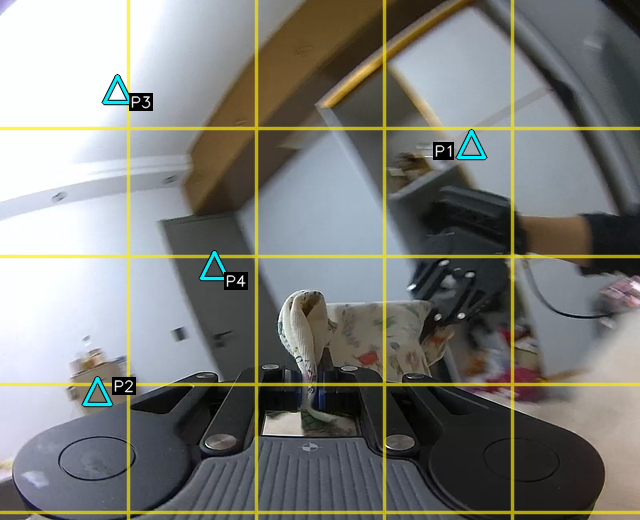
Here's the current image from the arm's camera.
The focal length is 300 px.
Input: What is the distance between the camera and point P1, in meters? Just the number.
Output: 1.11
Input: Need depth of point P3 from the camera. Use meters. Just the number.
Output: 1.34
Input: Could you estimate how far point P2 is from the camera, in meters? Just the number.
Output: 1.29
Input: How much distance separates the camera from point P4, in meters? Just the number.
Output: 2.57
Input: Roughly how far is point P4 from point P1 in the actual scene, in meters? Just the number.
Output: 2.19
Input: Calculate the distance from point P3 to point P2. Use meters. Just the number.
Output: 1.86
